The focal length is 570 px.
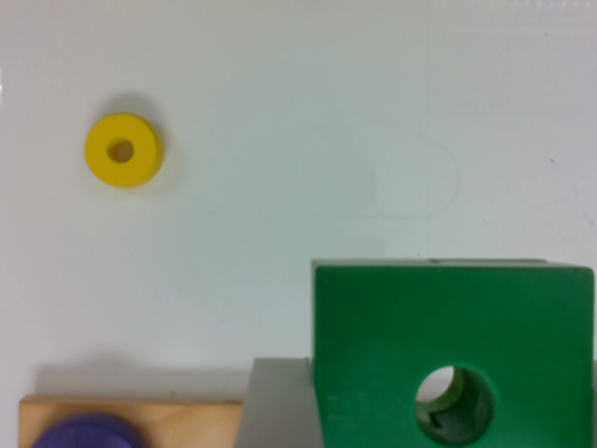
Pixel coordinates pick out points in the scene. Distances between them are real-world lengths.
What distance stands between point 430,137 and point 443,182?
31mm

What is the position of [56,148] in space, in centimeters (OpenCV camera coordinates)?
(-15.8, -4.9, 37.6)

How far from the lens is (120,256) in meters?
0.377

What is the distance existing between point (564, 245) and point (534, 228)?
0.075 ft

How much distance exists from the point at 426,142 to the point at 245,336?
176mm

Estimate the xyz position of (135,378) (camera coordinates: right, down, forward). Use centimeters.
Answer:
(-10.8, 10.2, 37.8)

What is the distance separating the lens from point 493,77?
15.11 inches

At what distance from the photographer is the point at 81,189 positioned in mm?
376

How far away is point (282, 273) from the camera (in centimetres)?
37.9

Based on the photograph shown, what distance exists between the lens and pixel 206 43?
37.8cm

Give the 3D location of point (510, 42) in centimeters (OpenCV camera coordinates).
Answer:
(14.0, -12.0, 38.4)

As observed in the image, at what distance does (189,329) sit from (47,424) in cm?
10.2

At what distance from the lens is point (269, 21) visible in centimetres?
37.9

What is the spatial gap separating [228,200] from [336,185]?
7.3 centimetres

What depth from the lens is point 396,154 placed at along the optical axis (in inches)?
15.03

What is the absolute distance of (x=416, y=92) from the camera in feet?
1.254

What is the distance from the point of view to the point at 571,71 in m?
0.386

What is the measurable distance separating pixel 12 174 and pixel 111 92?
0.274ft
